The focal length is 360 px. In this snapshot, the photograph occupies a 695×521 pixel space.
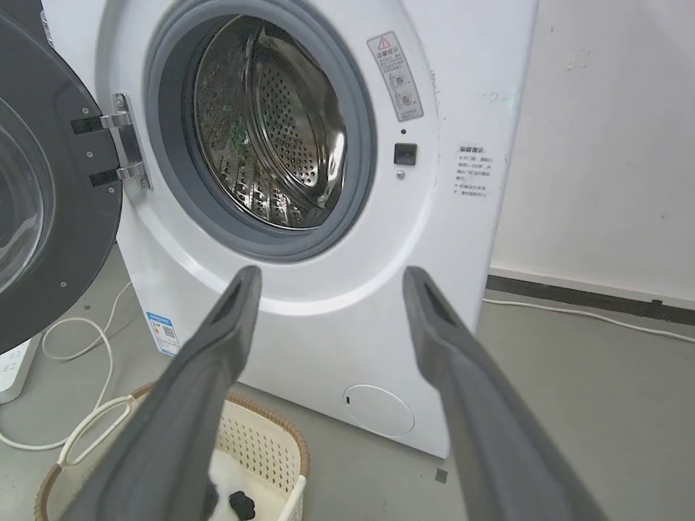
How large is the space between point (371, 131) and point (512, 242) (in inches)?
25.71

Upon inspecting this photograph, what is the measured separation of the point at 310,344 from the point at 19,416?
62.3 cm

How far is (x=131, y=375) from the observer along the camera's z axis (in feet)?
2.381

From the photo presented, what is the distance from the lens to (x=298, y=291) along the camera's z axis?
516mm

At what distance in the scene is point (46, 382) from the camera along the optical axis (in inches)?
27.94

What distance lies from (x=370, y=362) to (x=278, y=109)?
20.45 inches

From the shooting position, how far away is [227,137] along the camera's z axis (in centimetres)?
60.6

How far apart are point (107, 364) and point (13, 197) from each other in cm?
49.8

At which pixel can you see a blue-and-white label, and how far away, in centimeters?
(164, 333), 69.9 centimeters

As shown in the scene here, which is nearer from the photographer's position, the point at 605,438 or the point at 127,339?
the point at 605,438

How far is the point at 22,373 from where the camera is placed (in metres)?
0.709

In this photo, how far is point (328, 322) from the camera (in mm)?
501

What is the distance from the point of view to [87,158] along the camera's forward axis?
457 mm

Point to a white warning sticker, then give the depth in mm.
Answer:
(396, 75), 337 mm

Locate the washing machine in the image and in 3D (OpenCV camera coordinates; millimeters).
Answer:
(310, 319), at (-54, 85, 512)

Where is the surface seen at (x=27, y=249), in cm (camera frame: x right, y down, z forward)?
(-40.1, -1.4, 41.0)

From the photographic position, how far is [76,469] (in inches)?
16.79

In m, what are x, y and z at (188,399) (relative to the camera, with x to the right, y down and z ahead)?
(-0.032, 0.028, 0.069)

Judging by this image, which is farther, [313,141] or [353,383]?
[313,141]

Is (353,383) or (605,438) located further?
(605,438)
